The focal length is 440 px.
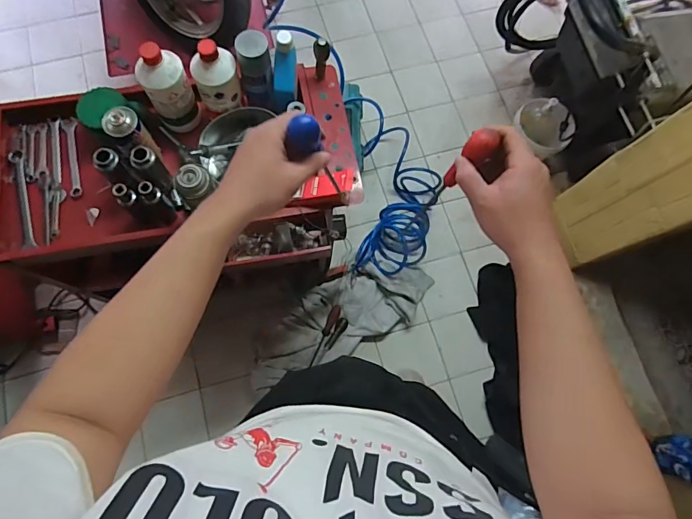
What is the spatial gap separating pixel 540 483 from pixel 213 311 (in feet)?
4.024

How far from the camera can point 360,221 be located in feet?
5.544

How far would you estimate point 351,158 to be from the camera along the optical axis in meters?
0.958

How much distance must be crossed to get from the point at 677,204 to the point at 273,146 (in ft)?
3.673

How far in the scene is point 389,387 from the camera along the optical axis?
0.511 m

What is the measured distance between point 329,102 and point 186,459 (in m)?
0.857

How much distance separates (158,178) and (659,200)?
48.10 inches

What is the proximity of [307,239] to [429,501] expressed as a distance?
670 millimetres

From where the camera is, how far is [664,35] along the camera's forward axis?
1492 millimetres

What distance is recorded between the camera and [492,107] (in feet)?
6.011

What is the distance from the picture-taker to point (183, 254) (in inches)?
17.05

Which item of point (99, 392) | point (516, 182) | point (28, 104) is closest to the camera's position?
point (99, 392)

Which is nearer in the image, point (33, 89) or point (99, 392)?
point (99, 392)

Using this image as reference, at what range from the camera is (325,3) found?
1.975 metres

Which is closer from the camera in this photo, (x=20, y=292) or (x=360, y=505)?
(x=360, y=505)

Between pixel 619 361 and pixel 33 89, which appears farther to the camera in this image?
pixel 33 89

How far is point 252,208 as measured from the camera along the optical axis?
0.460m

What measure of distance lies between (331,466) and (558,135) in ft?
5.287

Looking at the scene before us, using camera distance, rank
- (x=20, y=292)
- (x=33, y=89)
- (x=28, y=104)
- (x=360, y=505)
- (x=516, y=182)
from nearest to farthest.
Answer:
(x=360, y=505) → (x=516, y=182) → (x=28, y=104) → (x=20, y=292) → (x=33, y=89)

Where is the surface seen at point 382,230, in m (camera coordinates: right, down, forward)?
(0.132, -0.112, 1.644)

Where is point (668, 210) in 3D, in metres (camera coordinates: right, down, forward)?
(0.816, -0.129, 1.165)

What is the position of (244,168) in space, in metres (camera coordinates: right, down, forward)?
(-0.107, -0.096, 0.456)

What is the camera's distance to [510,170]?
45.9cm
